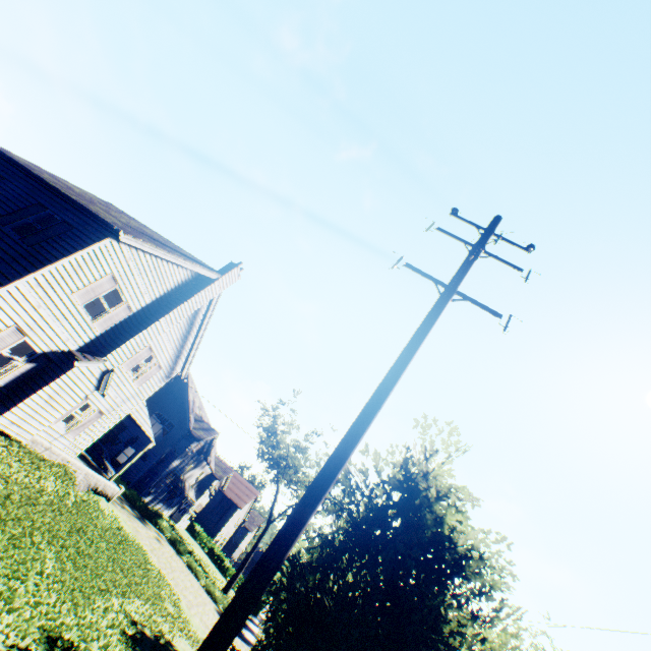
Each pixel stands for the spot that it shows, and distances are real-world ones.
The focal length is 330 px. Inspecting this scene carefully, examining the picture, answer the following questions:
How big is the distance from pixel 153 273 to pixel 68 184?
8.57 m

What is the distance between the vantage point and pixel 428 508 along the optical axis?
5898 millimetres

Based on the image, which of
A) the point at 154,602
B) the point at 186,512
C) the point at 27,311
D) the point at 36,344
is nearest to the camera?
the point at 27,311

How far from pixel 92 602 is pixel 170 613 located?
7.69 metres

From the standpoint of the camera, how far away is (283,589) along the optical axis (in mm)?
5363

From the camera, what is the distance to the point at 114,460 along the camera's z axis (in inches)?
1189

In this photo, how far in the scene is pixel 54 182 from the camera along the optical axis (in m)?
14.7

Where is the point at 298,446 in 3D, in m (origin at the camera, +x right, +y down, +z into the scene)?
(-3.21, 14.35, 38.75)

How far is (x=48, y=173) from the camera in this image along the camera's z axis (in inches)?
674

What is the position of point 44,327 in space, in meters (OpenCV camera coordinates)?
(-10.36, 0.06, 11.99)

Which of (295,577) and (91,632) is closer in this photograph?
(295,577)

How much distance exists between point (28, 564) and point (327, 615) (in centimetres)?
955

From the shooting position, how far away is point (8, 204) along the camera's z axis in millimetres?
12844

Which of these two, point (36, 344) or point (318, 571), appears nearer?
point (318, 571)

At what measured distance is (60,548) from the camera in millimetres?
10812

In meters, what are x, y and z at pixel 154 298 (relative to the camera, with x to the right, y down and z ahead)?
(-8.23, -1.29, 15.63)

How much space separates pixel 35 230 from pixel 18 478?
31.7 feet

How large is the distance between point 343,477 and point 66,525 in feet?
41.3

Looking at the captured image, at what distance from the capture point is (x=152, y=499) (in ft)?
103

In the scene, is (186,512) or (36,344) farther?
(186,512)

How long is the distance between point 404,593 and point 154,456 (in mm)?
32064

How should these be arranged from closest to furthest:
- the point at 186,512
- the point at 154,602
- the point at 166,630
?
1. the point at 166,630
2. the point at 154,602
3. the point at 186,512

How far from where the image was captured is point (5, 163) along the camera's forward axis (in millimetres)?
14609
